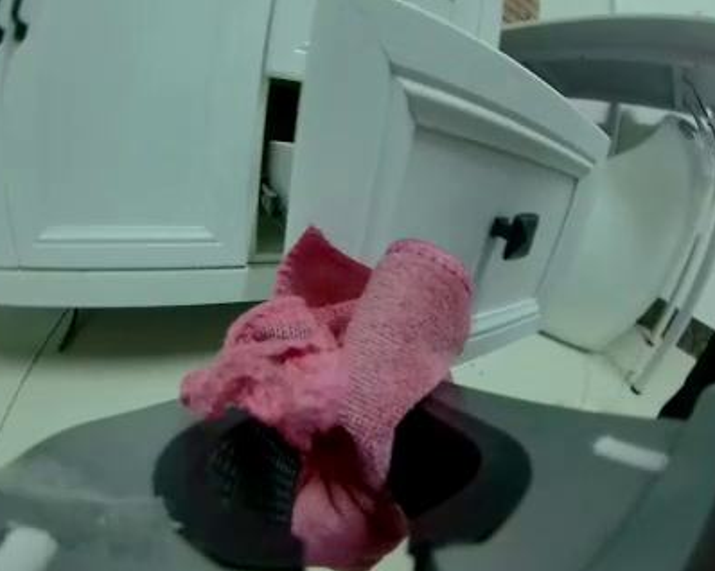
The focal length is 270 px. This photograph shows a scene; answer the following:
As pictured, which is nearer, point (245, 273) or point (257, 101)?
point (257, 101)

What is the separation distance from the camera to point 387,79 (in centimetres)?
8.0

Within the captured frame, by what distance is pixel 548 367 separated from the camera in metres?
0.540

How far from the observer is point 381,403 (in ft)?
0.229

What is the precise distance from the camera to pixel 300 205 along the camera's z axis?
9.6 cm

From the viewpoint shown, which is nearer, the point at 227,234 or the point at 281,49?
the point at 281,49

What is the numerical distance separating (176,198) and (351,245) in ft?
0.777

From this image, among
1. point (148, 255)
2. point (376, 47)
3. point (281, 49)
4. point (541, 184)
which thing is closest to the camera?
point (376, 47)

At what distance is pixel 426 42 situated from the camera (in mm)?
78

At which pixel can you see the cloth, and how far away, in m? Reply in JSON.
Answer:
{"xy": [347, 358], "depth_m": 0.071}

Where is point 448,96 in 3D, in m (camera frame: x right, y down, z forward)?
(0.041, -0.078, 0.095)

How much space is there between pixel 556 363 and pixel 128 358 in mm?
827

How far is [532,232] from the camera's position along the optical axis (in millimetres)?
152

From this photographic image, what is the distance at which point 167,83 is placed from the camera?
17.3 cm

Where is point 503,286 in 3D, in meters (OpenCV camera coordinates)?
(0.114, 0.004, 0.205)

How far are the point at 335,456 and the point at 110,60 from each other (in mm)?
340

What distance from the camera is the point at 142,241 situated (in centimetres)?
24.3

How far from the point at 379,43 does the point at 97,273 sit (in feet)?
1.170
